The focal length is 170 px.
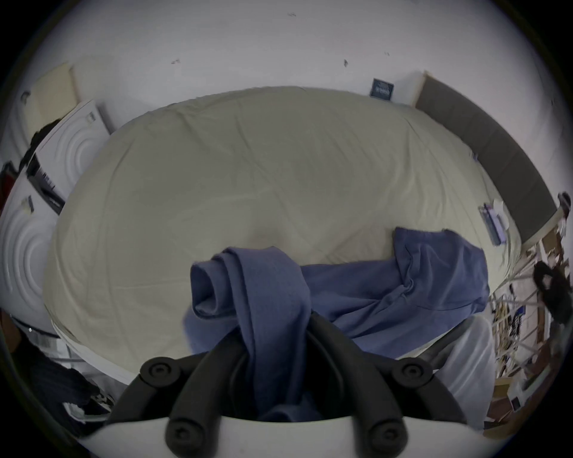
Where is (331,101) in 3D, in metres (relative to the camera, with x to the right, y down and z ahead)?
(0.153, -0.437, 0.460)

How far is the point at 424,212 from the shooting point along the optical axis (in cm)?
24.5

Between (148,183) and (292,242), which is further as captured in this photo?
(148,183)

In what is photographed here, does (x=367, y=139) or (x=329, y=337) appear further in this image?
(x=367, y=139)

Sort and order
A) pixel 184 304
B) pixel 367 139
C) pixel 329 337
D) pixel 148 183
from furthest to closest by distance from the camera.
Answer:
1. pixel 367 139
2. pixel 148 183
3. pixel 184 304
4. pixel 329 337

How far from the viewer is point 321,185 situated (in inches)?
10.12

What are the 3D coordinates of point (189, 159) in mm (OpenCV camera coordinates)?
(-196, -144, 290)

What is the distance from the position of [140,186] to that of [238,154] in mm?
222

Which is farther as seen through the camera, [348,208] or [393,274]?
[348,208]

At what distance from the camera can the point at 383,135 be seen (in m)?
0.360

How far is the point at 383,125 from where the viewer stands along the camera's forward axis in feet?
1.280

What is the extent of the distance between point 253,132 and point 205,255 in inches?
11.09

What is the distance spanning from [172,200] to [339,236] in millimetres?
268

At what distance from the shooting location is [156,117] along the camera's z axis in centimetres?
45.4

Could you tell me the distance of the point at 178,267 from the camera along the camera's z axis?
0.190 m

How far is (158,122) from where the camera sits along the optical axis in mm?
417

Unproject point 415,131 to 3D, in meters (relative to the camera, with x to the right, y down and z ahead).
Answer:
(0.445, -0.341, 0.407)

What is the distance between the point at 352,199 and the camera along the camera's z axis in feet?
0.805

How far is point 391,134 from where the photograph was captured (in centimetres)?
36.6

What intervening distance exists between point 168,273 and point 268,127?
0.354m

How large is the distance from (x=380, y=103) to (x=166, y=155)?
2.561 ft

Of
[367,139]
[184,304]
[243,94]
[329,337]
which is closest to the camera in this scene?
[329,337]

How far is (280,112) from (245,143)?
181 mm
